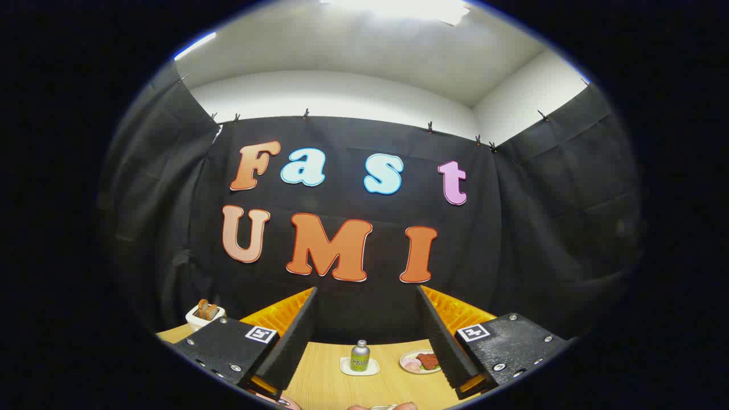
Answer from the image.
Depth to the surface at (x=280, y=294), please. Measure in cm. The camera is 69.7 centimetres from the surface at (x=280, y=294).
Give the depth of the surface at (x=408, y=282) relative to the camera. Measure in cm. Depth: 77.0 centimetres.
Compute the depth of the surface at (x=428, y=110) in camera coordinates. Measure in cm. Somewhere near 158.5 centimetres.
What's the distance to the surface at (x=484, y=282) from the camera position in cm? 79.4 centimetres.
